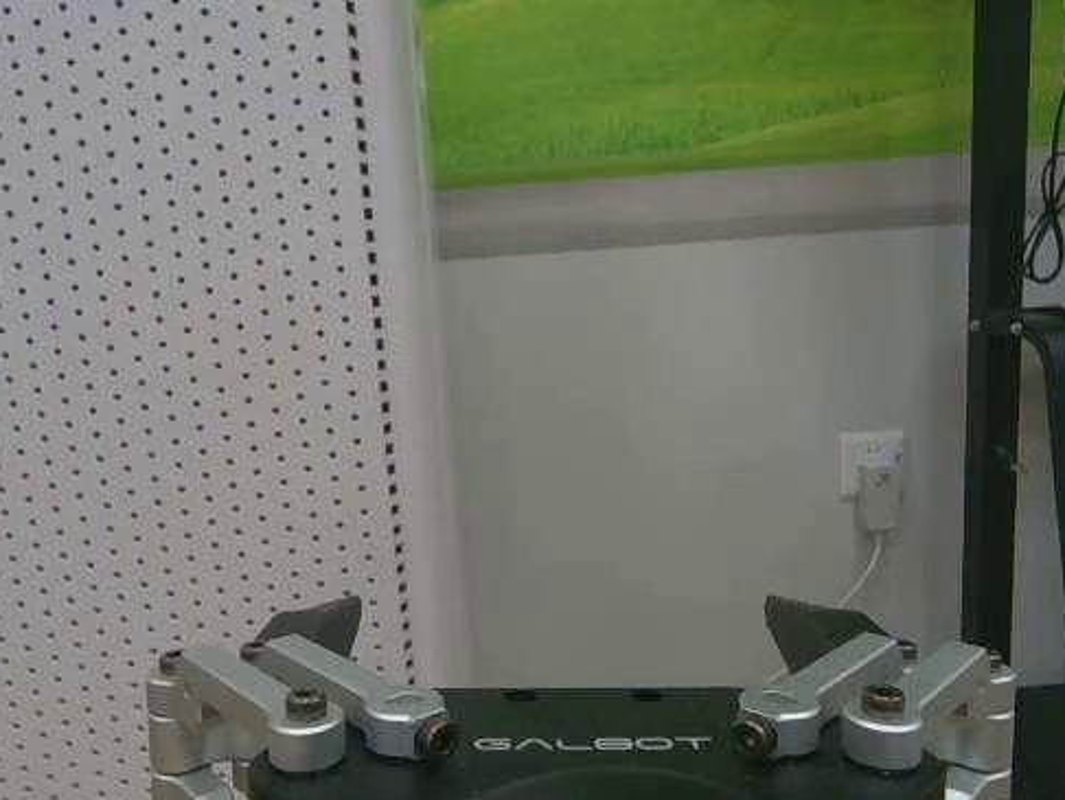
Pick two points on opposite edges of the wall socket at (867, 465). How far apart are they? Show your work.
Real size ≈ 7.6 cm
Opposite edges: (842, 465), (903, 465)
Size in the image = 903 - 842 = 61 px
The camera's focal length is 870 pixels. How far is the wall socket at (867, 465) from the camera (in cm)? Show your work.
Depth = focal length · real size / size in the image = 870 · 7.6 / 61 = 108.4 cm
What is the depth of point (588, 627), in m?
1.155
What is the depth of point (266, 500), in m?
0.574
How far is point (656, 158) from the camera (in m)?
1.048
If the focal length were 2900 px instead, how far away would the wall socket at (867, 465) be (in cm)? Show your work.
Depth = focal length · real size / size in the image = 2900 · 7.6 / 61 = 361.3 cm
